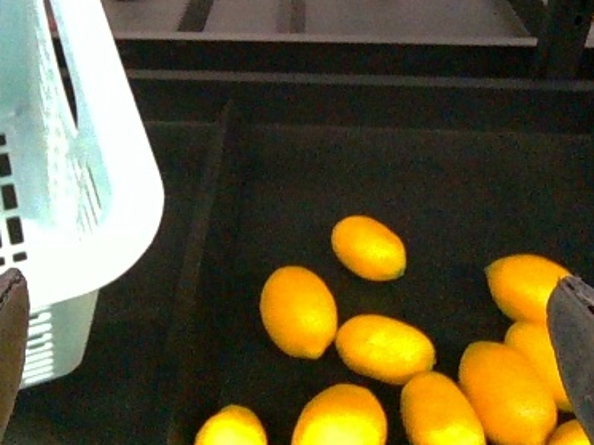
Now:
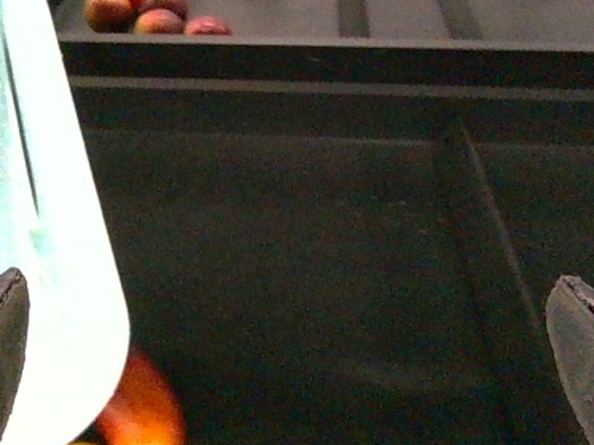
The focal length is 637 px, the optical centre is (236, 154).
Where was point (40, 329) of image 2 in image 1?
[56, 274]
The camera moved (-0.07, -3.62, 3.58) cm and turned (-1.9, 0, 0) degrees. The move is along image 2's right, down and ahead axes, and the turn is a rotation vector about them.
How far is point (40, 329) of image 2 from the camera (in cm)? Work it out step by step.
In image 1: (56, 274)
Lens distortion: small
Corrected for the turn = (56, 274) rotated by (1.9, 0, 0) degrees = (57, 252)
Disparity in y = 252 - 329 = -77 px
Pixels from centre = 252 - 154 = 98 px
Depth = (focal length · move down - pixels from centre · move ahead) / disparity = (637 · (-3.62) - 98 · 3.58) / (-77) = (-2305.94 - 350.84) / (-77) = -2656.78 / (-77) = 34.5 cm
